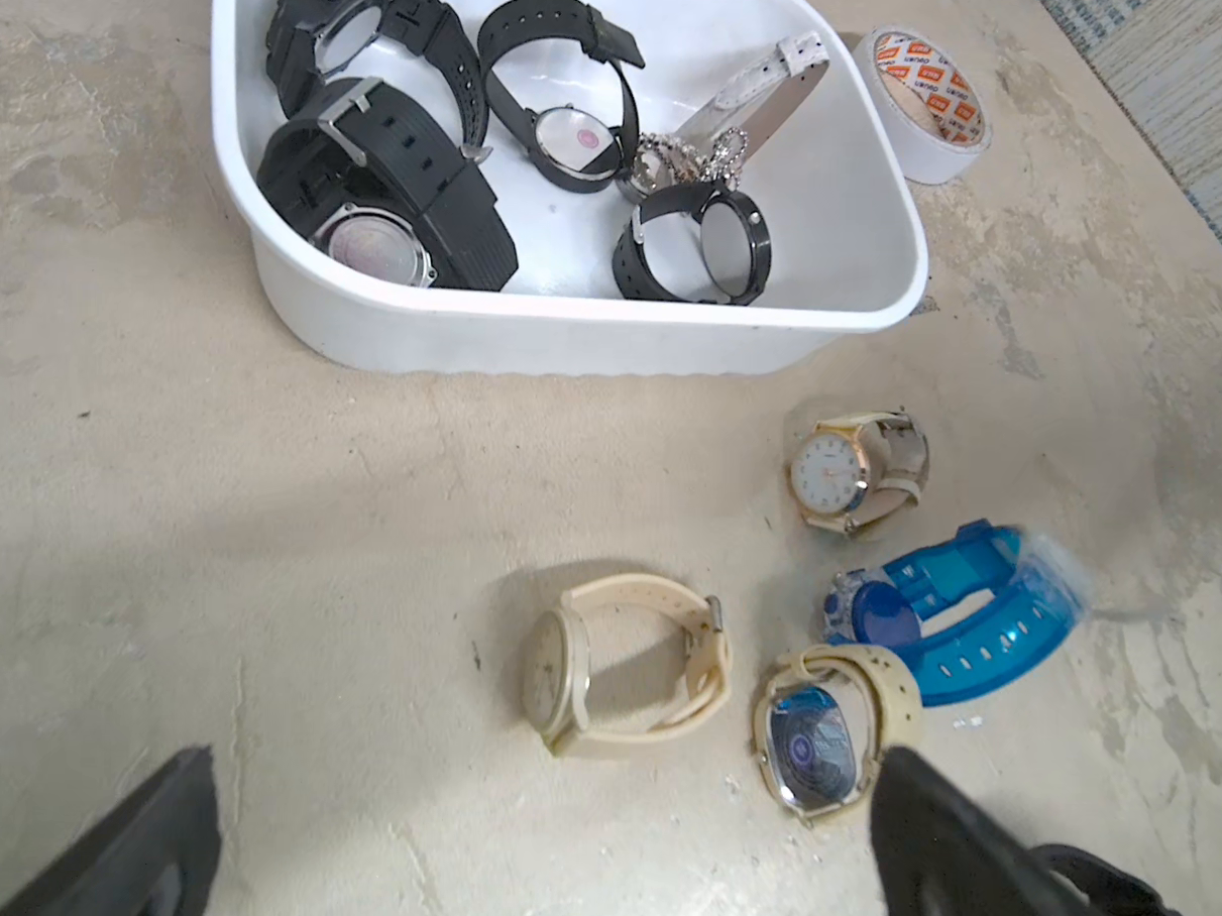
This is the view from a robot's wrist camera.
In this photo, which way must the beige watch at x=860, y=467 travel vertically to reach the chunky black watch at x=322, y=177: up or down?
Up.

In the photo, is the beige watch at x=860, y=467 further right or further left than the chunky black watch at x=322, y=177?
Right.

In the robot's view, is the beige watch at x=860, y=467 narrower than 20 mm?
Nope.

